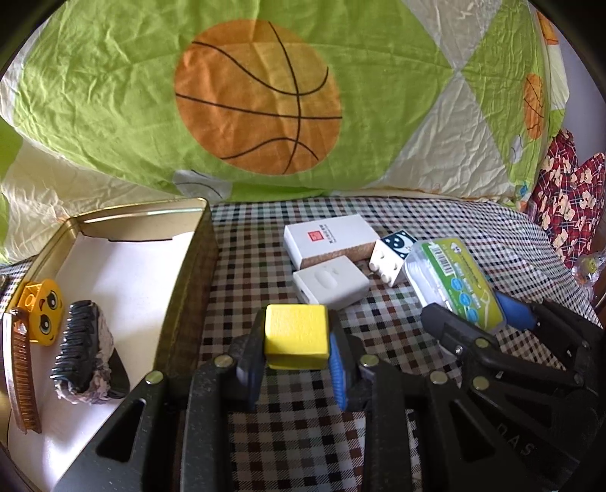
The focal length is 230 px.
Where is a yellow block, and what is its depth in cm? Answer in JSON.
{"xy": [295, 328], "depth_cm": 9.8}
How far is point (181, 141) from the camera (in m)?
0.17
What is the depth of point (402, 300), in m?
0.18
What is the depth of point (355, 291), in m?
0.16
